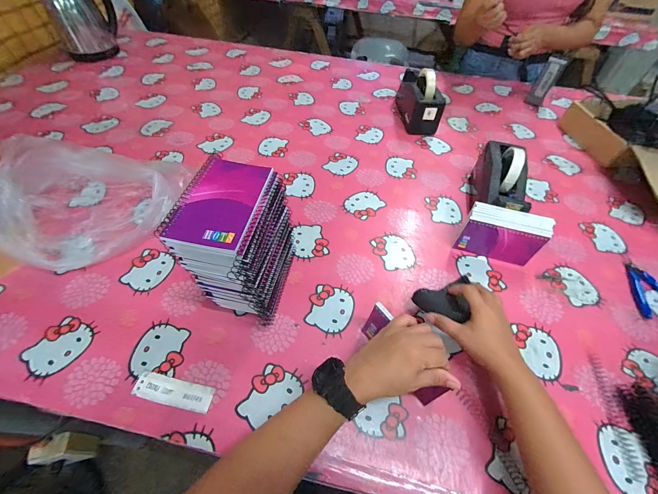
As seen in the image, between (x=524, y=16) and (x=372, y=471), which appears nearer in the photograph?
(x=372, y=471)

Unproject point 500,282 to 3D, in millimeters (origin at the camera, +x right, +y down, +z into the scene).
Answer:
(304, 63, 508)

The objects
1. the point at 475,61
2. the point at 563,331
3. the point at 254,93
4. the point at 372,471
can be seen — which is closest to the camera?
the point at 372,471

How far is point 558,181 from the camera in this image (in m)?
0.680

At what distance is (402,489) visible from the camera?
338 millimetres

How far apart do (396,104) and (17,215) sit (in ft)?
2.973

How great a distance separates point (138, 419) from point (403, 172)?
2.158 feet

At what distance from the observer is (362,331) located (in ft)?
1.453

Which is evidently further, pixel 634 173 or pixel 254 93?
pixel 254 93

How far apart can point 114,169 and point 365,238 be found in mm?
555

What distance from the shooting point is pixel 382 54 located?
6.623 feet

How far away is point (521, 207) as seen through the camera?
50.1 centimetres

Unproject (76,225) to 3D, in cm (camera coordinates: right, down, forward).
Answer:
(-47.2, -4.0, 53.5)

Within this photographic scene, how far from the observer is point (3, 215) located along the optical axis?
1.529 ft

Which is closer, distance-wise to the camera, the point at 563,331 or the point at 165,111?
the point at 563,331

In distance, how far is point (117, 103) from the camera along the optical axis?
801 millimetres

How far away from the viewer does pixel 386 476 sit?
0.344 metres

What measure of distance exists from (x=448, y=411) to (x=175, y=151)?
0.764 m

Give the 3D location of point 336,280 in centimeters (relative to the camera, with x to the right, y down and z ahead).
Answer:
(1.2, 5.9, 50.0)

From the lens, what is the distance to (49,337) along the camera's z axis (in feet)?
1.375

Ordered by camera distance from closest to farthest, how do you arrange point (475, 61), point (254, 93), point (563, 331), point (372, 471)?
point (372, 471)
point (563, 331)
point (254, 93)
point (475, 61)

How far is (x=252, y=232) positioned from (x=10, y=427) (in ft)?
2.381

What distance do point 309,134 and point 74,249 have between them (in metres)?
0.563
